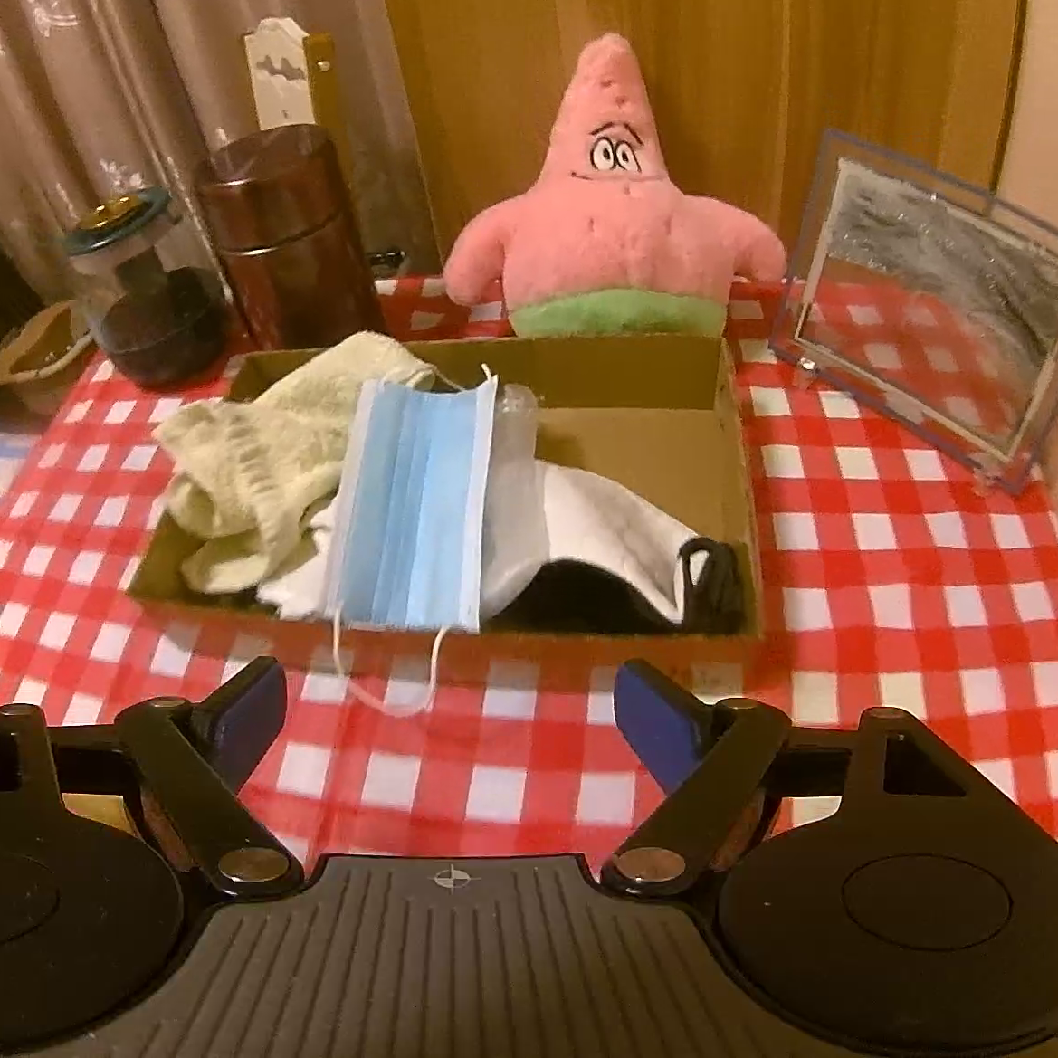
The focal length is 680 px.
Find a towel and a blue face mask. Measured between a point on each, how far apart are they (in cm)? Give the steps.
Towel: pixel (253, 463), depth: about 36.8 cm
Blue face mask: pixel (405, 557), depth: about 34.4 cm
Difference in the image plane: about 10.0 cm
Depth difference = 36.8 - 34.4 = 2.4 cm
Total distance = sqrt(difference in the image plane^2 + depth difference^2) = sqrt(10.0^2 + 2.4^2) = 10.3 cm
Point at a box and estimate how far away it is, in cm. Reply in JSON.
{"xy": [641, 410], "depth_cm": 44.8}
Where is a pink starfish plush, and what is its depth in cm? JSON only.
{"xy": [605, 246], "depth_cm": 38.6}
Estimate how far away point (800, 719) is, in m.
0.300
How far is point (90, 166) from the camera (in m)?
1.452
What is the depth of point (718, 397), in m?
0.414
